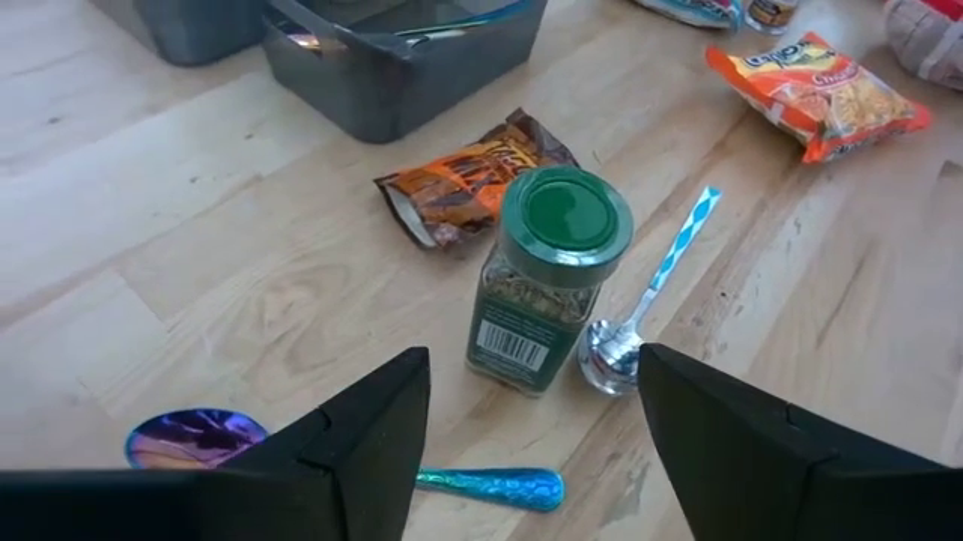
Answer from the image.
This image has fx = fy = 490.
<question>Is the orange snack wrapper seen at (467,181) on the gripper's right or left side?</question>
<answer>Left</answer>
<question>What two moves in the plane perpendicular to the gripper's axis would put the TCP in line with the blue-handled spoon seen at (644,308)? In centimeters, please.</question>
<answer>Right: 7.8 cm, down: 5.5 cm</answer>
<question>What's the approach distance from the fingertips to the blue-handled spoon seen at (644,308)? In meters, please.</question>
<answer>About 0.154 m</answer>
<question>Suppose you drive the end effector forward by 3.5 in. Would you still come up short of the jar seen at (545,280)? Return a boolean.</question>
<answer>False</answer>
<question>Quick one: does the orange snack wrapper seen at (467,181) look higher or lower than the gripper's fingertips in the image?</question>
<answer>Higher</answer>
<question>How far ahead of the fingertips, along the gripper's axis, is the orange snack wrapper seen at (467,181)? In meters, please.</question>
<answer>About 0.185 m</answer>
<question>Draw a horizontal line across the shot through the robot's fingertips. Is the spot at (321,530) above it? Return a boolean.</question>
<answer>False</answer>
